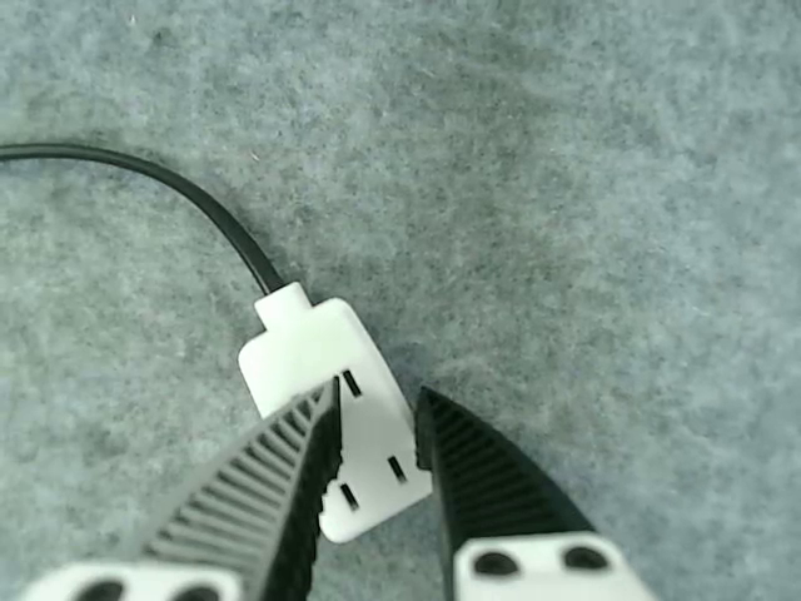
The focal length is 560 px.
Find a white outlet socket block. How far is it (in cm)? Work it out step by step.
Pixel: (314, 344)
Opposite edges: (272, 293), (391, 515)
Span in the image = sqrt((391 - 272)**2 + (515 - 293)**2) = 252 px
True span ~ 5.7 cm
Distance from the camera = focal length * true span / span in the image = 560 * 5.7 / 252 = 12.7 cm
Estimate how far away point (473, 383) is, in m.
0.15
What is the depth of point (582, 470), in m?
0.15
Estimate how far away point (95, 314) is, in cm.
13.1
